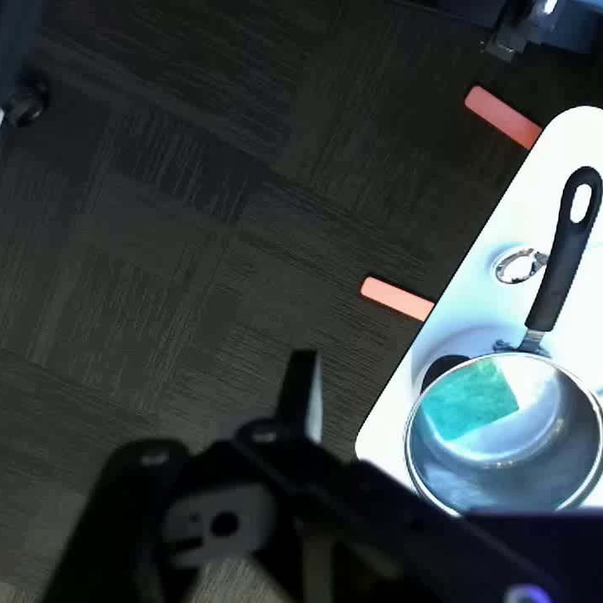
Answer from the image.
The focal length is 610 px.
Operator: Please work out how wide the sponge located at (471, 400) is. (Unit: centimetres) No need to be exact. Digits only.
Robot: 9
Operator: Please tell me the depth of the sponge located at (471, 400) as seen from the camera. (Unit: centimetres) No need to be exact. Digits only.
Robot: 61
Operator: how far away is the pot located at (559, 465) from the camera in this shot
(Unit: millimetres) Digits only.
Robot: 583
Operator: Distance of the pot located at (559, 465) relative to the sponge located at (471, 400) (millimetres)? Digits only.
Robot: 100
